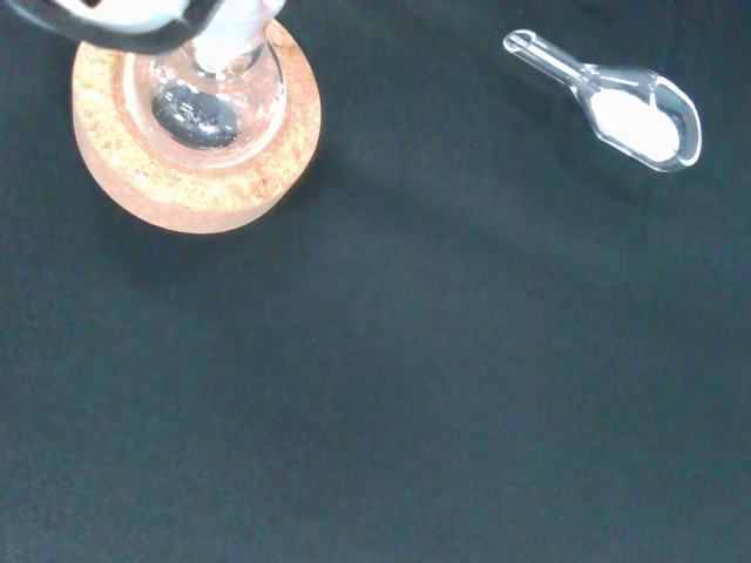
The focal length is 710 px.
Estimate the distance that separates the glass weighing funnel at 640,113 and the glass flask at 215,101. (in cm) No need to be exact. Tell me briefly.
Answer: 21cm
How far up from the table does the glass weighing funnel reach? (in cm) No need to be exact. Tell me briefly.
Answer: It stands 2cm high.
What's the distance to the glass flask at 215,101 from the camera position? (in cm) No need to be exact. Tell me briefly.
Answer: Roughly 22cm.
